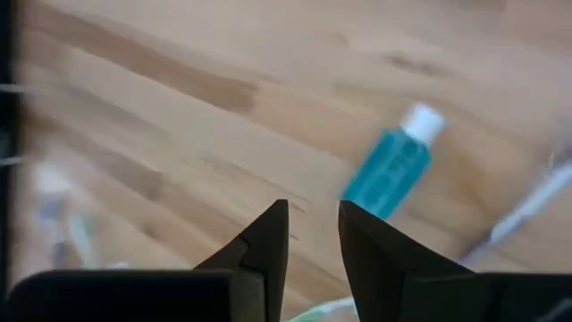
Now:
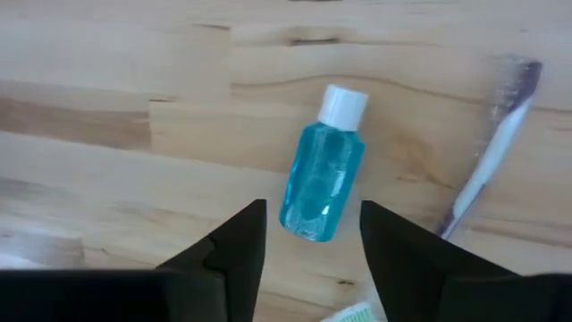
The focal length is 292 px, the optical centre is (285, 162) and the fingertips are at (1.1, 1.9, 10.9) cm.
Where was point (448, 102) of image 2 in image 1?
[512, 142]
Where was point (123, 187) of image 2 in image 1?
[214, 141]
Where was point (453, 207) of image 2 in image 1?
[492, 231]
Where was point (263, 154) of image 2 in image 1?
[343, 144]
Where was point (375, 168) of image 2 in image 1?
[434, 180]
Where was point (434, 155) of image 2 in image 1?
[488, 182]
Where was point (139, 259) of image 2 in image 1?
[208, 204]
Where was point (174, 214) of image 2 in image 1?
[251, 175]
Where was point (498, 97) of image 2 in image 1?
[557, 148]
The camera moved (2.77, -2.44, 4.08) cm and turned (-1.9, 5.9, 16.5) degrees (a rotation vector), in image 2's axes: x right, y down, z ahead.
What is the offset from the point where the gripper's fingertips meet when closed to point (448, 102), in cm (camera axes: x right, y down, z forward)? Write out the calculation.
In image 1: (512, 142)
Lens distortion: small
Without the rotation = (512, 142) rotated by (1.9, -5.9, -16.5) degrees = (454, 78)
Disparity in y = 78 − 102 = -24 px
Pixels from centre = 78 − 162 = -84 px
Depth = (focal length × move down − pixels from centre × move ahead) ÷ disparity = (292 × (-2.44) − (-84) × 4.08) ÷ (-24) = (-712.48 − (-342.72)) ÷ (-24) = -369.76 ÷ (-24) = 15.4 cm
Right of the camera = (x − centre x) × depth ÷ focal length = (448 − 285) × 15.4 ÷ 292 = 8.6 cm
Down from the camera = (y − centre y) × depth ÷ focal length = (102 − 162) × 15.4 ÷ 292 = -3.2 cm
Offset = (right, down, depth) − fingertips = (8.6, -3.2, 15.4) − (1.1, 1.9, 10.9) = (7.5, -5.1, 4.5) cm
Would closing now pinch that exact spot? no
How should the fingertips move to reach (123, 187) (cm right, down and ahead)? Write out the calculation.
In image 1: (214, 141)
Lens distortion: small
Without the rotation = (214, 141) rotated by (1.9, -5.9, -16.5) degrees = (177, 157)
Disparity in x = 177 − 123 = 54 px
Pixels from centre = 177 − 285 = -108 px
Depth = (focal length × move right − pixels from centre × move ahead) ÷ disparity = (292 × 2.77 − (-108) × 4.08) ÷ 54 = (808.84 − (-440.64)) ÷ 54 = 1249.48 ÷ 54 = 23.1 cm
Right of the camera ≈ -13.0 cm
Down from the camera ≈ 2.0 cm
Offset = (right, down, depth) − fingertips = (-13.0, 2.0, 23.1) − (1.1, 1.9, 10.9) = (-14.1, 0.1, 12.2) cm
Would closing now pinch that exact spot? no
